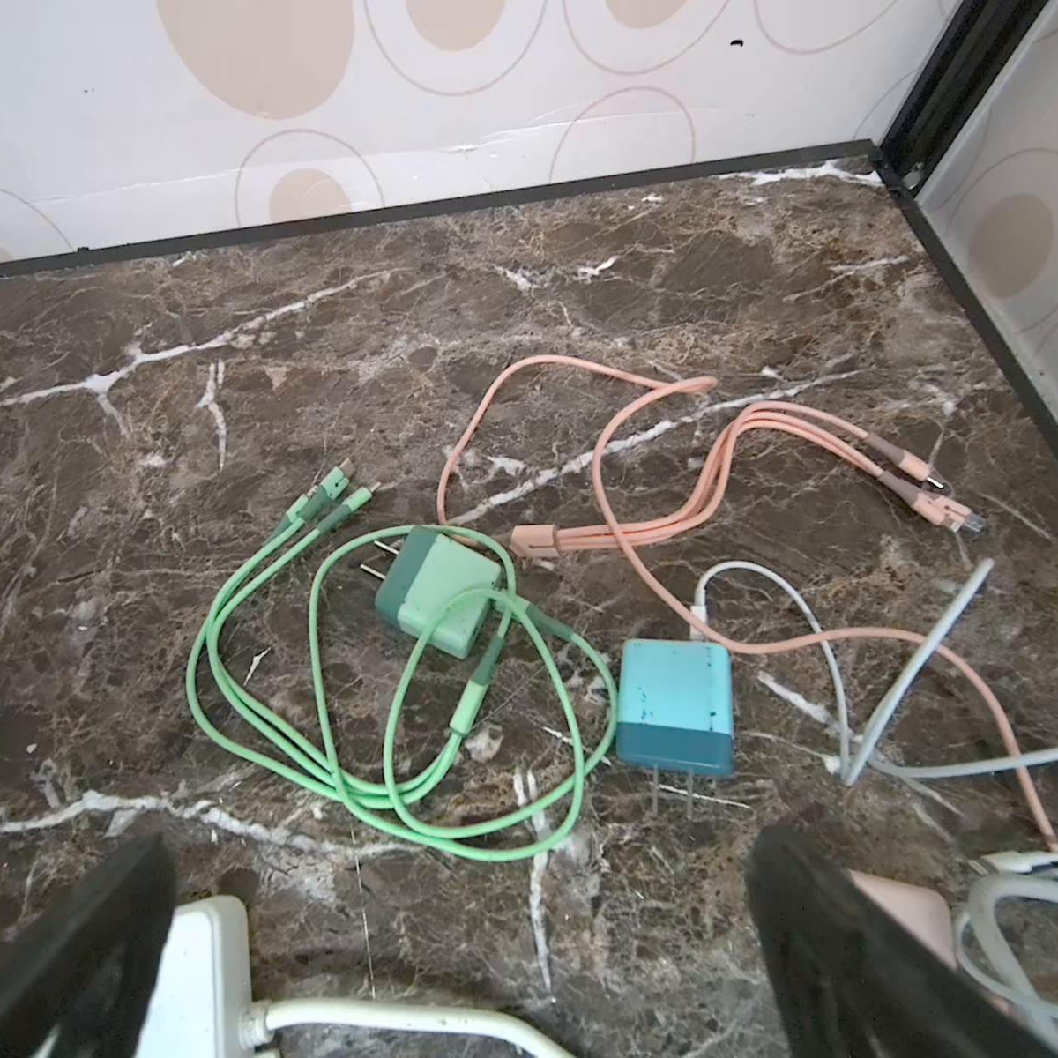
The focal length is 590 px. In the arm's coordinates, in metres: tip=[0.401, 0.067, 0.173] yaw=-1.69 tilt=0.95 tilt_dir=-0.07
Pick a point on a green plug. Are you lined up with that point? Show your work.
Green plug: at (442, 592)
Where the gripper would land if lowered straight down: (484, 857)
Gap right in the picture ≈ -0.015 m
Gap up in the picture ≈ 0.095 m
Picture right, in the arm's axes = (cos(yaw), sin(yaw)) = (cos(-1.69), sin(-1.69)) = (-0.119, -0.993)
Picture up, in the arm's axes = (-sin(yaw), cos(yaw)) = (0.993, -0.119)
Move = gap right × picture right + gap up × picture up = -0.015 × (-0.119, -0.993) + 0.095 × (0.993, -0.119) = (0.096, 0.004) m
Goal = tip + move = (0.401, 0.067) + (0.096, 0.004) = (0.497, 0.071) m
Length of the move = √(0.096² + 0.004²) = 0.096 m
Lined up (within 0.02 m)? 0.096 ≥ 0.02, so no
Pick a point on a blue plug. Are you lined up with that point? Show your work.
Blue plug: at (675, 707)
Where the gripper would land if lowered straight down: (484, 857)
Gap right in the picture ≈ 0.075 m
Gap up in the picture ≈ 0.047 m
Picture right, in the arm's axes = (cos(yaw), sin(yaw)) = (cos(-1.69), sin(-1.69)) = (-0.119, -0.993)
Picture up, in the arm's axes = (-sin(yaw), cos(yaw)) = (0.993, -0.119)
Move = gap right × picture right + gap up × picture up = 0.075 × (-0.119, -0.993) + 0.047 × (0.993, -0.119) = (0.038, -0.080) m
Goal = tip + move = (0.401, 0.067) + (0.038, -0.080) = (0.439, -0.013) m
Length of the move = √(0.038² + (-0.080)²) = 0.089 m
Lined up (within 0.02 m)? 0.089 ≥ 0.02, so no
